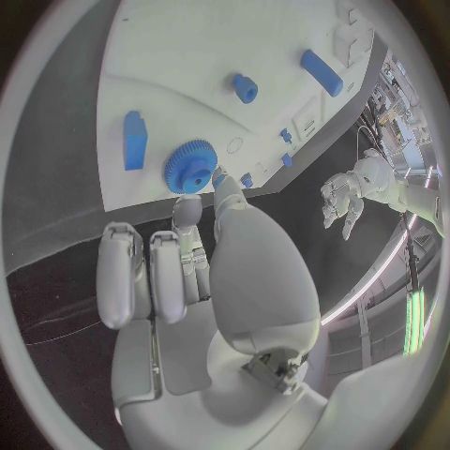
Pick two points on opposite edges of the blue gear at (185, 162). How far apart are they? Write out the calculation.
Real size ≈ 4.5 cm
Edges: (174, 151), (207, 184)
Apparent size = √((207 - 174)² + (184 - 151)²) = 47 px
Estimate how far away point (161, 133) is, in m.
0.083
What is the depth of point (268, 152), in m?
0.212
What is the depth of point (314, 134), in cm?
24.2
